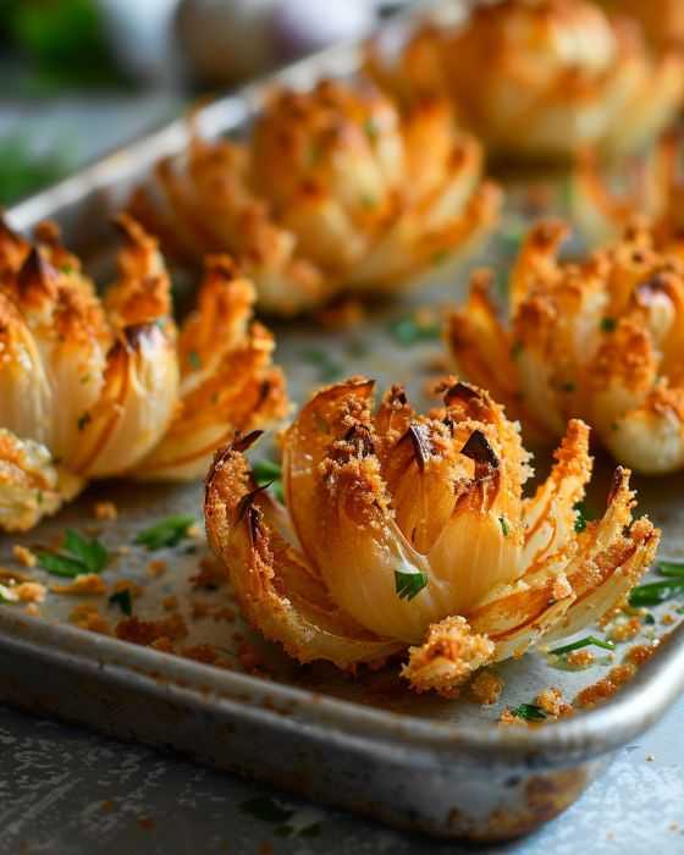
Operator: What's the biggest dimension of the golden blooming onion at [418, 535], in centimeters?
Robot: It's 10 centimeters long.
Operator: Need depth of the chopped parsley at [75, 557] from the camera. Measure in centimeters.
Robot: Looks like 55 centimeters.
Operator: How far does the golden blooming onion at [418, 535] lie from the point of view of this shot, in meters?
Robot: Approximately 0.50 meters.
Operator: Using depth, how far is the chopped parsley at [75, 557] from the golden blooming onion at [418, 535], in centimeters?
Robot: Looks like 10 centimeters.
